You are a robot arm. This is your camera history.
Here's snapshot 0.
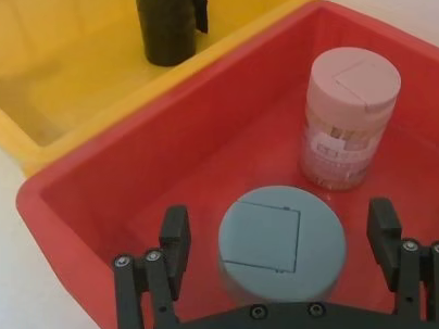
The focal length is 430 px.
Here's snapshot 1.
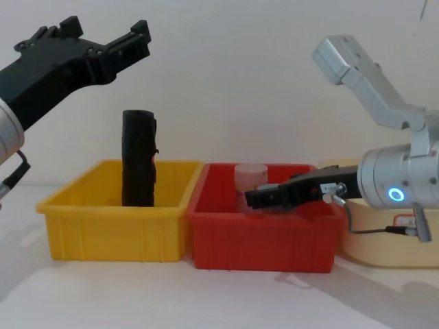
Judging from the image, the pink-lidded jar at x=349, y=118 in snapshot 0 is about 88 mm long.
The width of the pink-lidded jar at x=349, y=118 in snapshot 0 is 46 mm.
